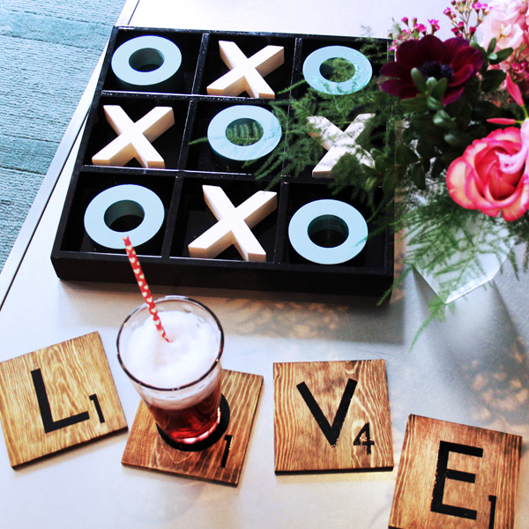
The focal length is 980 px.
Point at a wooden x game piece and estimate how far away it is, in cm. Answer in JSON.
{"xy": [234, 225], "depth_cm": 88.4}
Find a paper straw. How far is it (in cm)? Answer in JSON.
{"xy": [144, 286], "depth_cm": 72.8}
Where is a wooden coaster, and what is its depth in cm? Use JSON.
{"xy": [212, 456], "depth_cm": 80.4}
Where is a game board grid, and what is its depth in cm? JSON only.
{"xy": [191, 178], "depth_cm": 90.8}
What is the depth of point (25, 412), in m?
0.82
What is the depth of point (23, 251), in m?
0.92
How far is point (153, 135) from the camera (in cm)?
96.6
